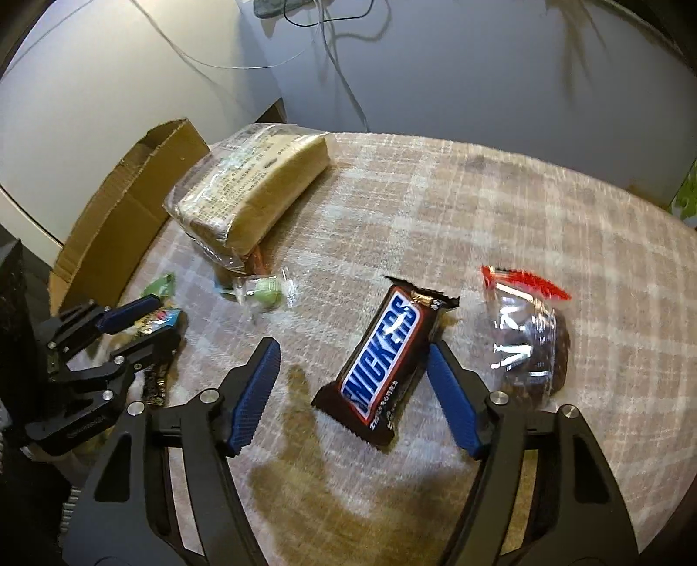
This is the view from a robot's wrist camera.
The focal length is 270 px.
Find the distance between the dark cake and the camera. (in inches) Roughly is fine.
Answer:
3
